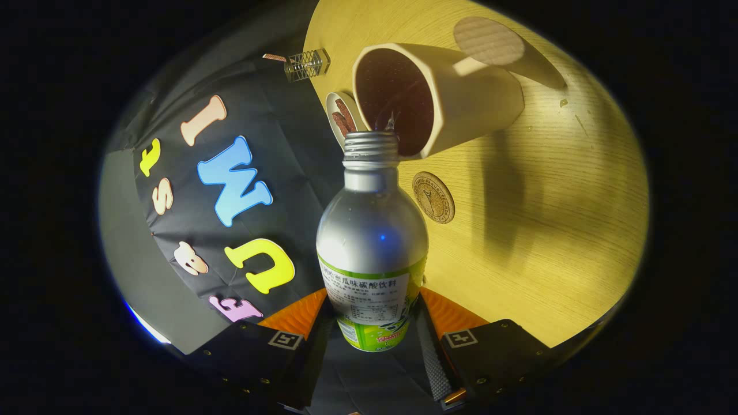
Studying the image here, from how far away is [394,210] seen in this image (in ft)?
0.290

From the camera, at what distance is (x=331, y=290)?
0.102 meters

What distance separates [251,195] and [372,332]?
0.744 metres

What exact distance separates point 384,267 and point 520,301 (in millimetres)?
333

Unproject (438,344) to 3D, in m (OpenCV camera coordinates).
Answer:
(0.031, 0.071, 0.066)

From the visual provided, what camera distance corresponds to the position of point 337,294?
10.0cm

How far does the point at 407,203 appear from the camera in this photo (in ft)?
0.313

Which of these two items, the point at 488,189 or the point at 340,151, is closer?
the point at 488,189

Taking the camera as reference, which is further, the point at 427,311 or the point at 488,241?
the point at 488,241

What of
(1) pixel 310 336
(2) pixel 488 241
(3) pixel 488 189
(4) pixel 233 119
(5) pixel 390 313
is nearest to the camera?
(1) pixel 310 336

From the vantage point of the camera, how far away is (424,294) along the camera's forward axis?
125mm

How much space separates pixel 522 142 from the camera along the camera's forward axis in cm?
12.9

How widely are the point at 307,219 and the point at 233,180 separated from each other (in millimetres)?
375

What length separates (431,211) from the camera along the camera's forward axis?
0.363m

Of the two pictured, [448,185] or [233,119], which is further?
[233,119]

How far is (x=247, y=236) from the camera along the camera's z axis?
671 mm

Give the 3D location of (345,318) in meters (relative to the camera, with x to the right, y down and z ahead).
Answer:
(-0.020, 0.080, 0.108)

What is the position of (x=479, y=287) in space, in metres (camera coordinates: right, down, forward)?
(0.230, 0.183, 0.339)

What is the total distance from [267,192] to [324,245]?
697 millimetres

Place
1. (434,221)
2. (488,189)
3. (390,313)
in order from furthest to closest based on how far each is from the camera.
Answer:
1. (434,221)
2. (488,189)
3. (390,313)

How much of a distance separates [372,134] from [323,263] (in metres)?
0.079

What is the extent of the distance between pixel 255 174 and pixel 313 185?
24.7 cm

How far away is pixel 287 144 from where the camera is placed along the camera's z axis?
623 mm
